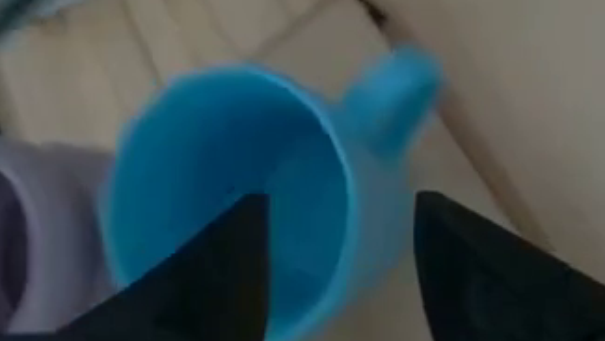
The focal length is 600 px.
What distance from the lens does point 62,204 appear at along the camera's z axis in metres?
0.212

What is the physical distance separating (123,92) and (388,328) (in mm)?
224

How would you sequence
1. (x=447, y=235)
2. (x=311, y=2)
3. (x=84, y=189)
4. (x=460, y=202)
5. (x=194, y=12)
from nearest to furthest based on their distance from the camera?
1. (x=447, y=235)
2. (x=84, y=189)
3. (x=460, y=202)
4. (x=311, y=2)
5. (x=194, y=12)

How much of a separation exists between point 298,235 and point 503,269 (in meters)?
0.187

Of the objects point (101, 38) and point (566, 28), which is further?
point (101, 38)

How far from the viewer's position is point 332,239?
0.841 ft

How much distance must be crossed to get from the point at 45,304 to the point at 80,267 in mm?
17

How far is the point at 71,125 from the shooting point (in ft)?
1.288

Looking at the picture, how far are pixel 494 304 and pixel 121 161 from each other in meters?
0.152

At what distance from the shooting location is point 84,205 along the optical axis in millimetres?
221

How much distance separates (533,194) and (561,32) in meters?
0.077

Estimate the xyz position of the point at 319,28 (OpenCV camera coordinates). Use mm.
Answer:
(8, -66, 277)

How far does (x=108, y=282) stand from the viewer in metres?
0.227

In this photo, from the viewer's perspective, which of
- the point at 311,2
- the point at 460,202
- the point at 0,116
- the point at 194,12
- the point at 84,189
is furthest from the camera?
the point at 0,116

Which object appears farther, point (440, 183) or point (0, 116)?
point (0, 116)

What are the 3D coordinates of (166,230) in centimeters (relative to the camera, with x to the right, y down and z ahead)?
(-4.8, 2.1, 21.7)

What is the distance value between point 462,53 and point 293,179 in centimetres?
10.9

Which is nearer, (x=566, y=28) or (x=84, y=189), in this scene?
(x=84, y=189)

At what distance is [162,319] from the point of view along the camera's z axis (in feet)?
0.206

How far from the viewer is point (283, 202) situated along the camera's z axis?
0.261 metres

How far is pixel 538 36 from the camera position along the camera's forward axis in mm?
281

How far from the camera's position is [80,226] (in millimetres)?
215

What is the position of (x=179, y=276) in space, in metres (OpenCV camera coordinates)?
(-0.015, 0.012, 0.072)
